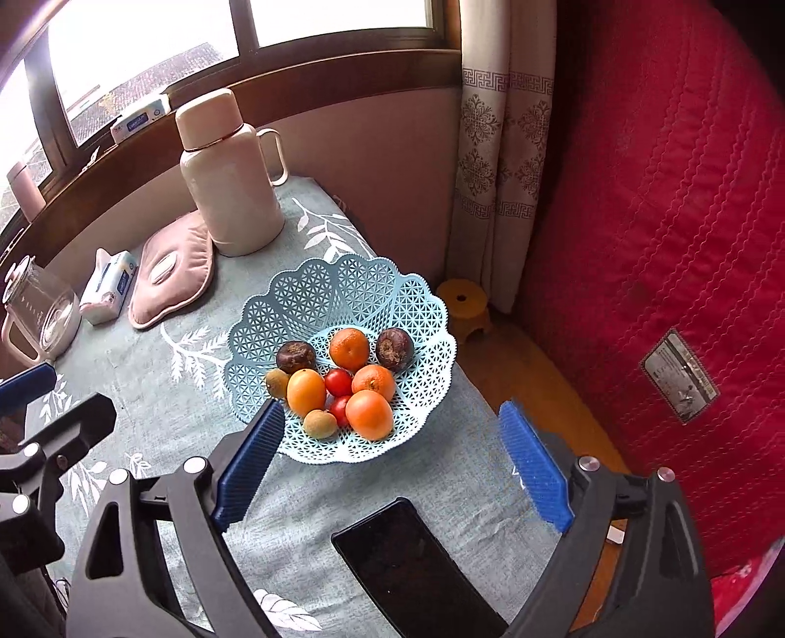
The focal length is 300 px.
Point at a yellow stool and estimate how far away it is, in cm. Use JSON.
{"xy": [463, 307], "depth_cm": 105.9}
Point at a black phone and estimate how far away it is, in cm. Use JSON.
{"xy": [417, 565], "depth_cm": 18.1}
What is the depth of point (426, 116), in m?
0.666
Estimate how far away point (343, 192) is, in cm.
72.5
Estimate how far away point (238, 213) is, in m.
0.368
